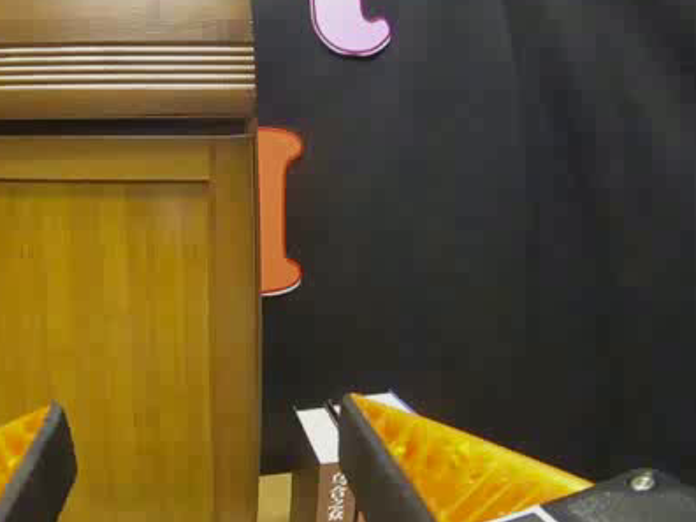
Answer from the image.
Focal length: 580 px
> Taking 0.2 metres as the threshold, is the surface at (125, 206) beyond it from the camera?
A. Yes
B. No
A
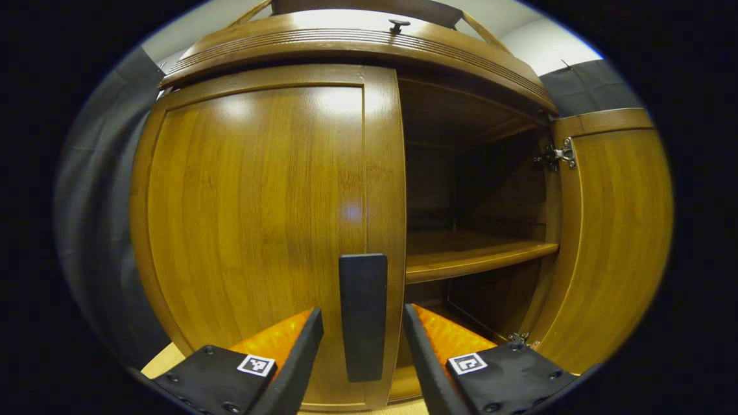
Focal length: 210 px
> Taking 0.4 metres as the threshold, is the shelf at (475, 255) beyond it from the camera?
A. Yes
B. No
B
